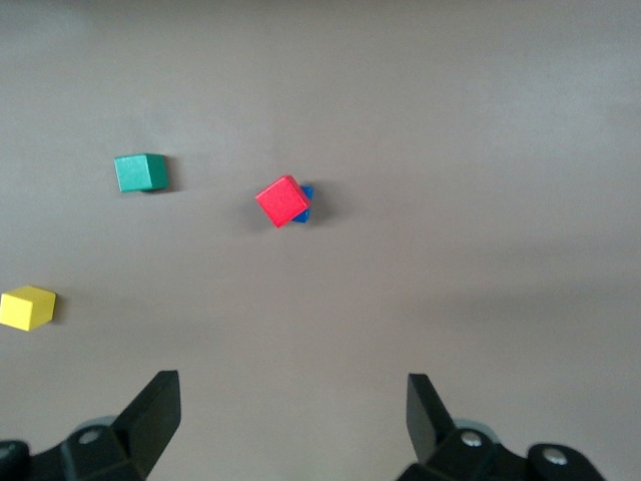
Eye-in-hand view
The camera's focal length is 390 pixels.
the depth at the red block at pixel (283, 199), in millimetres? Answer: approximately 481 mm
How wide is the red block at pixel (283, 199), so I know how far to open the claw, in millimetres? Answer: approximately 52 mm
